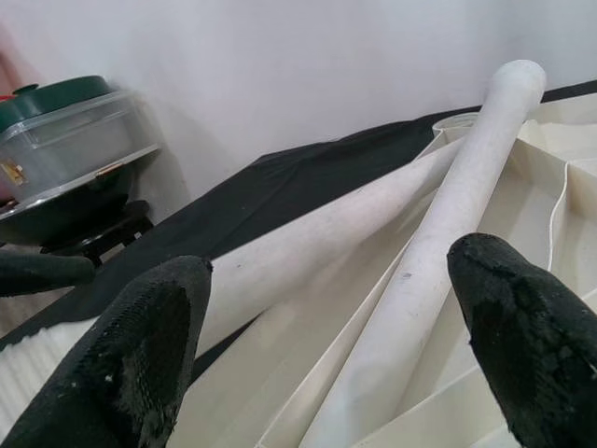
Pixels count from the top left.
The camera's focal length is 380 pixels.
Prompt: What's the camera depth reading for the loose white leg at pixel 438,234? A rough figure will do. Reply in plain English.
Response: Depth: 22 centimetres.

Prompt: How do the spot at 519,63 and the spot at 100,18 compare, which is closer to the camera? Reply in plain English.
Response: It looks like the spot at 519,63 is nearer.

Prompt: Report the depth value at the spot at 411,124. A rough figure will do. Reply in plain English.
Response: Roughly 55 centimetres.

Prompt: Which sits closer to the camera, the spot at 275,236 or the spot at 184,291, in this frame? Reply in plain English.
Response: The spot at 184,291 is closest.

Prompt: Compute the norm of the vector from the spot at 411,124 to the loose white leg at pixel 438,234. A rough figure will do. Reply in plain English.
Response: Close to 38 centimetres.

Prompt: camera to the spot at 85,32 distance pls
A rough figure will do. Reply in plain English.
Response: About 84 centimetres from the camera.

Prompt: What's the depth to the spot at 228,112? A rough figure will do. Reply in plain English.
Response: Close to 76 centimetres.

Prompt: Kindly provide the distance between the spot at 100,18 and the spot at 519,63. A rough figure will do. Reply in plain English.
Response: Somewhere around 83 centimetres.

